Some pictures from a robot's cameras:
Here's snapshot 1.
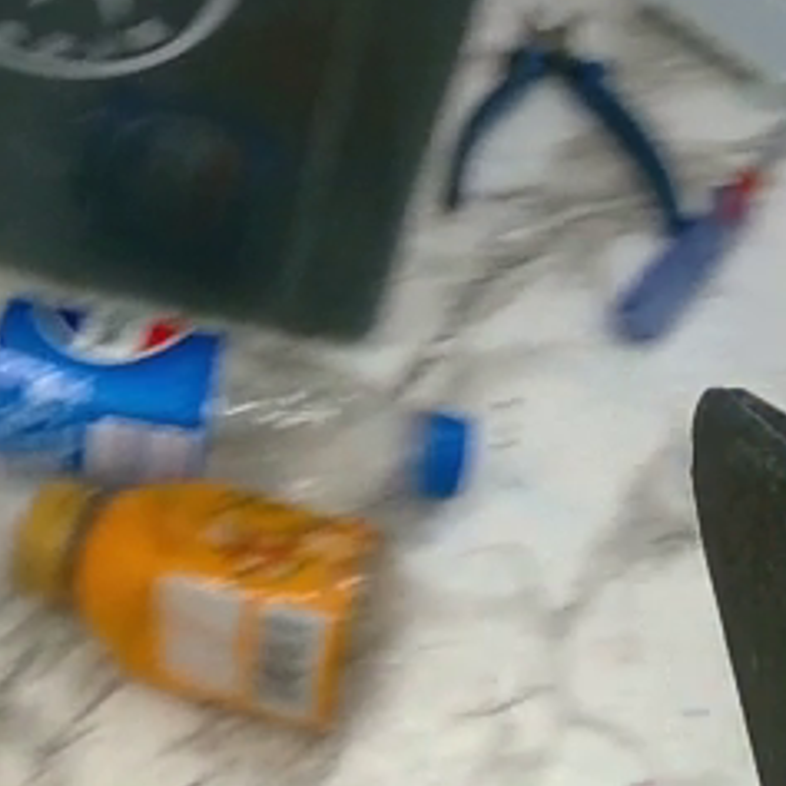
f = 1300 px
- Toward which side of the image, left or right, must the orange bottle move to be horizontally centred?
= right
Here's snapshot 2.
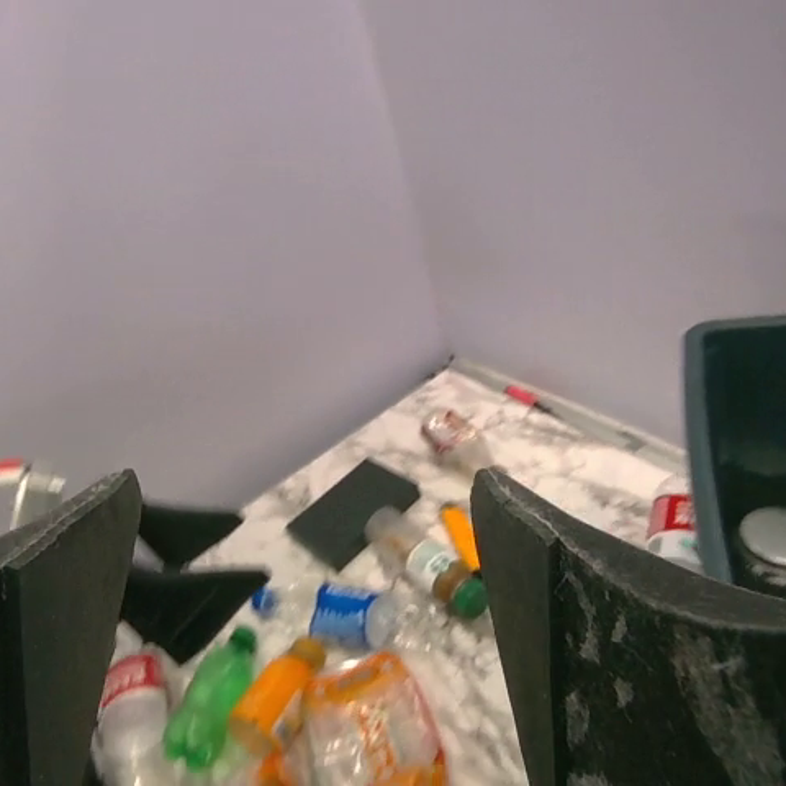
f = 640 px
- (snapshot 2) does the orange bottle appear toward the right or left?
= left
